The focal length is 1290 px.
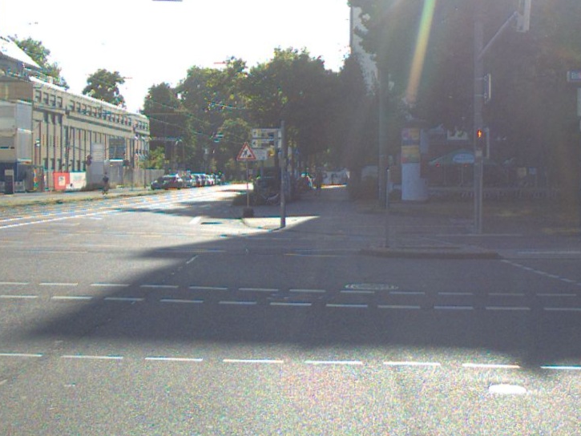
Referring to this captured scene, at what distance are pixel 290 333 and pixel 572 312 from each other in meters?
4.12

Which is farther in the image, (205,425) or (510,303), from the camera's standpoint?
(510,303)

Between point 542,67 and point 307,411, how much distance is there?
36.5m

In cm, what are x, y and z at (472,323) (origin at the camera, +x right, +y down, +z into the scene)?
(205, 113, 1449)

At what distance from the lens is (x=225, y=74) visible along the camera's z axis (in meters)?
78.9

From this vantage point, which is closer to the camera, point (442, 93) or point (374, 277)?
point (374, 277)

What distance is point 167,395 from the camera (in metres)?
9.49

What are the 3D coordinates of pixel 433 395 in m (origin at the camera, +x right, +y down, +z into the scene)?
(1.06, 1.26, 9.59)

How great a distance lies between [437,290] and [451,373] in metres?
7.64

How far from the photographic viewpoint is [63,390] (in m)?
9.67

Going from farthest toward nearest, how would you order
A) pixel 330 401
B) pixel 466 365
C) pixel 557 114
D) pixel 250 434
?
pixel 557 114, pixel 466 365, pixel 330 401, pixel 250 434

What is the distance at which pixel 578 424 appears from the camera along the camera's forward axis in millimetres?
8567

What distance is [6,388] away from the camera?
31.8ft

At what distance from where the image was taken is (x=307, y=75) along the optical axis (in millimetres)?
75588

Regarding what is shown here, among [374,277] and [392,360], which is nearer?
[392,360]

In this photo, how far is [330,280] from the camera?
19.8 meters

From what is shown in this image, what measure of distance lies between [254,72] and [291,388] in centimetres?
6863

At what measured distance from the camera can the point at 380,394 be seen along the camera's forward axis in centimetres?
966

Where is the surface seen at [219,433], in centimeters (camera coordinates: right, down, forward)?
(-43, 127, 811)

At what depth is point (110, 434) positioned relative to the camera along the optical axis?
8038 mm

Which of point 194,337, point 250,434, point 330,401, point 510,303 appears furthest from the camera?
point 510,303

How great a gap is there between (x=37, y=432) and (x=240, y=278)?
11653mm

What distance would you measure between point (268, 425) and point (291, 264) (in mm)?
14321
